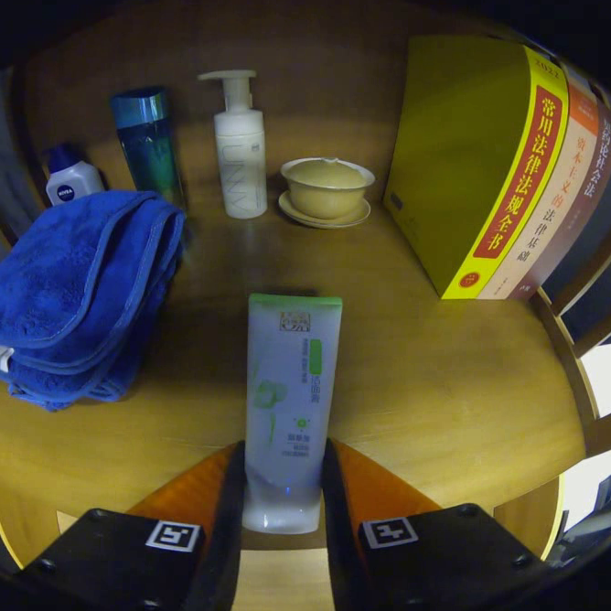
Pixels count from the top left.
Query: distance from camera to the tube? Reply in plain English.
Result: It's roughly 11.8 centimetres from the lens.
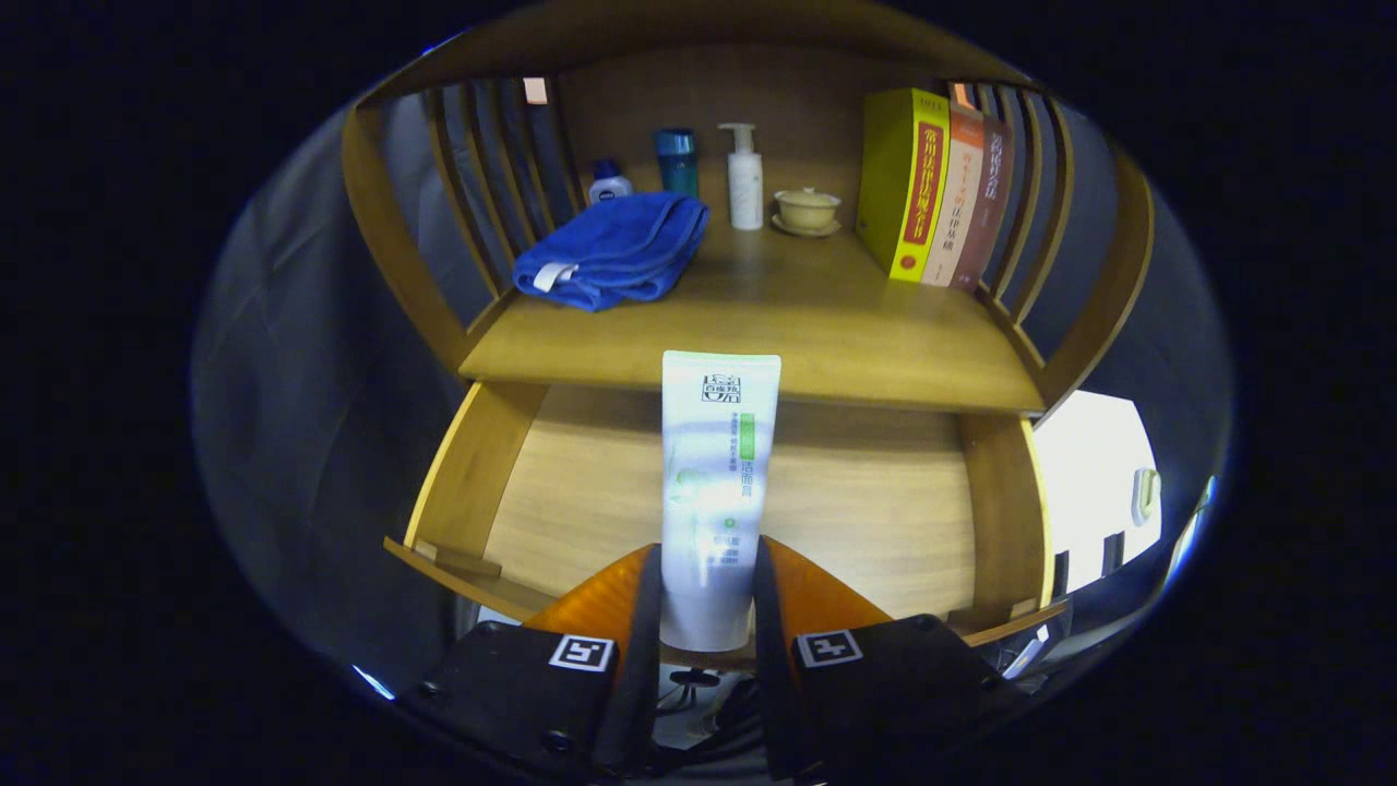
Query: distance from camera to the tube? Reply in plain English.
Result: It's roughly 11.9 centimetres from the lens.
